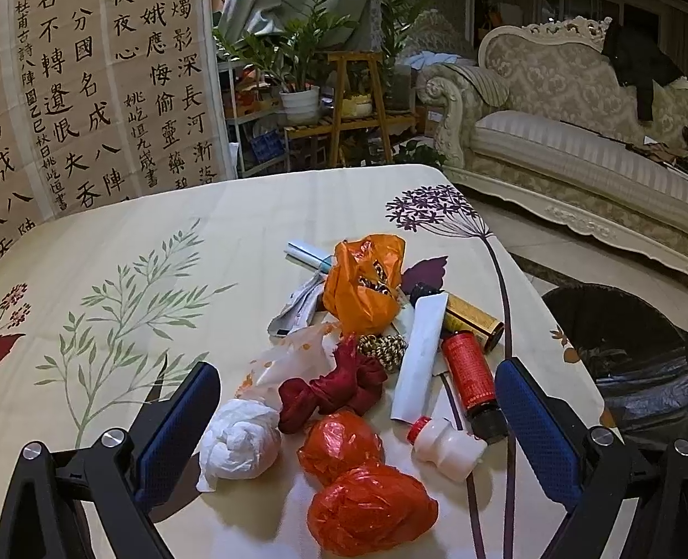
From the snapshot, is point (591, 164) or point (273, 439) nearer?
point (273, 439)

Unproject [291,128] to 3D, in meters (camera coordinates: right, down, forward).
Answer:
(-0.202, -0.566, 1.180)

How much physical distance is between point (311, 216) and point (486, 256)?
0.19 m

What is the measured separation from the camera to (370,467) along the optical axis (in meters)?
0.14

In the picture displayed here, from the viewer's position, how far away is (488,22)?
3.50 m

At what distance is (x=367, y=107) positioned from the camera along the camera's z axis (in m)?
1.22

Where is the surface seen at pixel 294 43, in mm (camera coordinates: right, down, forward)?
(-188, -859, 1013)

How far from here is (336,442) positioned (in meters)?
0.15

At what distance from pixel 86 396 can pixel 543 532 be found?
12.29 inches

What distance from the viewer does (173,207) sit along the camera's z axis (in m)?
0.42

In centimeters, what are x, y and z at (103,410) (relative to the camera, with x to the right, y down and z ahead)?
(-17.4, 9.5, 18.5)

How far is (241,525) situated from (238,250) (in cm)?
25.3

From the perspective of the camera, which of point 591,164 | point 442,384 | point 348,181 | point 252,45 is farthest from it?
point 591,164

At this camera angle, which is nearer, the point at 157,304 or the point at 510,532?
the point at 510,532

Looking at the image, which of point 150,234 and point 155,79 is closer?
point 150,234

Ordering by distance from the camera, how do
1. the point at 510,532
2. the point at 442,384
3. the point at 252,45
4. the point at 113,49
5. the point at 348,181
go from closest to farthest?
the point at 510,532 → the point at 442,384 → the point at 348,181 → the point at 113,49 → the point at 252,45

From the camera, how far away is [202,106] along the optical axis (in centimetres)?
92.4

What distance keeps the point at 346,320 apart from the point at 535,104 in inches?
82.09

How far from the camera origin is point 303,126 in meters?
1.19

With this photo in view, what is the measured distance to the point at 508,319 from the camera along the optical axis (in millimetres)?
236

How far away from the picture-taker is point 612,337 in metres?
0.37

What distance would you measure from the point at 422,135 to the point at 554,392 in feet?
9.18

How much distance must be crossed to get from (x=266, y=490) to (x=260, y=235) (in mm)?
256
